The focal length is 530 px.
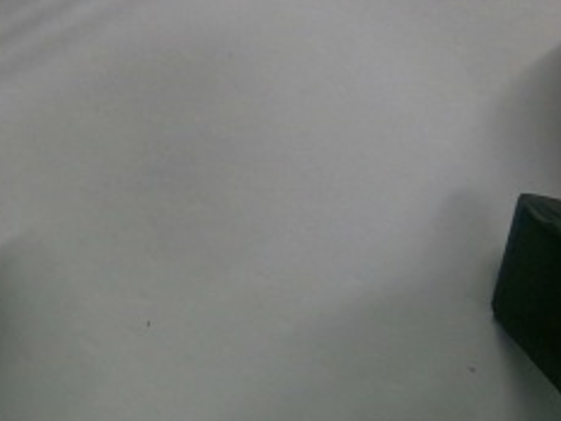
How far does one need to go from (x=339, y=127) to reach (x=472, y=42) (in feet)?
0.134

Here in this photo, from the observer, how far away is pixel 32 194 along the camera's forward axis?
0.097m

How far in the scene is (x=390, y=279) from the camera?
10.1 cm

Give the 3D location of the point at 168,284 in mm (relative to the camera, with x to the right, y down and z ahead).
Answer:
(-21, 14, 94)

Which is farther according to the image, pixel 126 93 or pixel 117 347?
pixel 126 93

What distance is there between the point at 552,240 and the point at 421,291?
0.027 metres

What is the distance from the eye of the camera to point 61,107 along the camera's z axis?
10.6 cm

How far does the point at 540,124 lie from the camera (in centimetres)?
12.1

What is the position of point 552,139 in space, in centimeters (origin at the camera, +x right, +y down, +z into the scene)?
(5.7, -1.5, 12.0)

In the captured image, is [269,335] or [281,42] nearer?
[269,335]

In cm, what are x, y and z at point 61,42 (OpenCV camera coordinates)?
(-4.9, -3.8, 11.2)

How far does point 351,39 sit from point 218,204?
0.052m

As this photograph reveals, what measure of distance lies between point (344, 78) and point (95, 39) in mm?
56

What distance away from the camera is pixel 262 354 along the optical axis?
92 mm

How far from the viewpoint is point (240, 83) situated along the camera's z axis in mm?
115

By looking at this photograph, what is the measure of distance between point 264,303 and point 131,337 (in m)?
0.025

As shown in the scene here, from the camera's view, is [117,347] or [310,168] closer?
[117,347]

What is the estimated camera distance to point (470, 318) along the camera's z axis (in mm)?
101

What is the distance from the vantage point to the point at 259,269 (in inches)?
3.86

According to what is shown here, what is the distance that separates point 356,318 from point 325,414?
0.71 inches

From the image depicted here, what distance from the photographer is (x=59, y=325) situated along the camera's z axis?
0.289 ft
